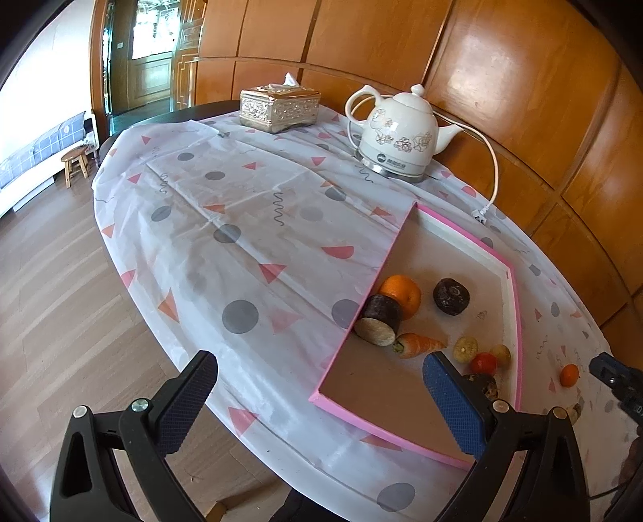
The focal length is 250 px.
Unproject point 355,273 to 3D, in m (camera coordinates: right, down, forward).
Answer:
(0.036, -0.006, 0.253)

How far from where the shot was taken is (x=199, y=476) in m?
0.439

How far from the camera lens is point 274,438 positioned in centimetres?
15.7

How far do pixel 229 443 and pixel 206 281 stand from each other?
1.802 ft

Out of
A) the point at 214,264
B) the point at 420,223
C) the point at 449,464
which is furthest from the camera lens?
the point at 420,223

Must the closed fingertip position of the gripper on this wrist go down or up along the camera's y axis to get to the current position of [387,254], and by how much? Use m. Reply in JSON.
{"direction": "up", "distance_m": 0.059}

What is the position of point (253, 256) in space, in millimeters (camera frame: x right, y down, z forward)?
(-66, -23, 238)

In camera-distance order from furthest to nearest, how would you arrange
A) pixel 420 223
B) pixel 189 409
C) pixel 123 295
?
pixel 123 295
pixel 420 223
pixel 189 409

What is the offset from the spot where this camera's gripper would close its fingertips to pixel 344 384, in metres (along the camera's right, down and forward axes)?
(0.019, 0.045, 0.045)

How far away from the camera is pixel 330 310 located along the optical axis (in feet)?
0.714

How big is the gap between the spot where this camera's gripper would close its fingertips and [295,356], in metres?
0.063

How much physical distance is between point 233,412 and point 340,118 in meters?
0.697

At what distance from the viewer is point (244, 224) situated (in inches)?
10.40

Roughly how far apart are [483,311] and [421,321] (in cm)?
10.7

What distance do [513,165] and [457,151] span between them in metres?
0.136

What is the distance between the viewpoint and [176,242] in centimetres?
22.9

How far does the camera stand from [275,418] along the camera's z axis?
6.41 inches

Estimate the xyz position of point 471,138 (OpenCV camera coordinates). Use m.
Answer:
(0.334, -0.312, 0.404)

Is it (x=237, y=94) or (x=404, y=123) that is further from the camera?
(x=237, y=94)

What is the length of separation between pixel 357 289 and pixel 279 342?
94 mm

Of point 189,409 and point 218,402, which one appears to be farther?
point 218,402

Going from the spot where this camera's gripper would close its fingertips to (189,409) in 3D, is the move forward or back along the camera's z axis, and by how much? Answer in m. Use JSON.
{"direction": "back", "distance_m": 0.056}

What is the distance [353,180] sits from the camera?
0.371 metres

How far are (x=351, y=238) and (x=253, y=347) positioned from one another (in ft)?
0.564

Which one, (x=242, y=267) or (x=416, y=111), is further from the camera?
(x=416, y=111)

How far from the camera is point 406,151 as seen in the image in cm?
38.5

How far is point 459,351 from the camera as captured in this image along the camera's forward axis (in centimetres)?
19.7
